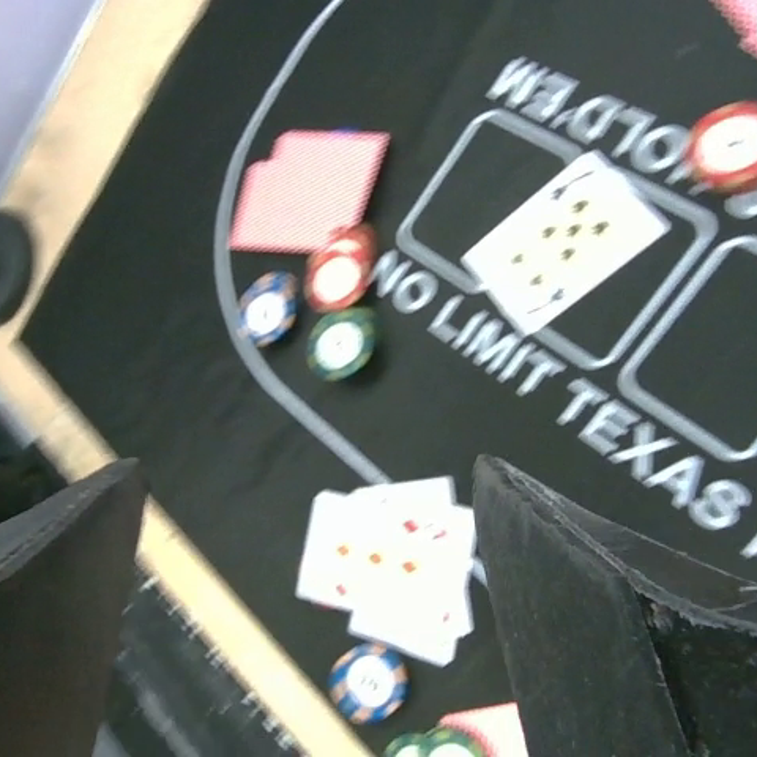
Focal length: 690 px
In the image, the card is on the right.
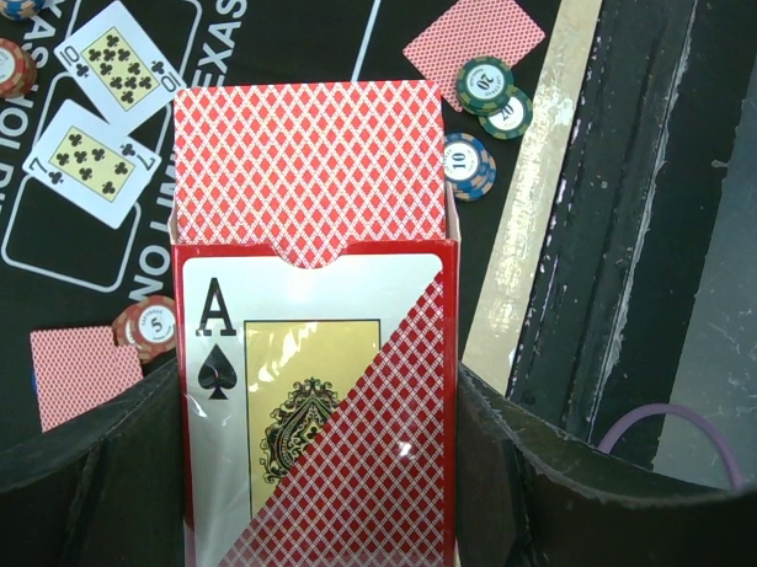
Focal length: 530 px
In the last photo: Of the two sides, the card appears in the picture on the left.
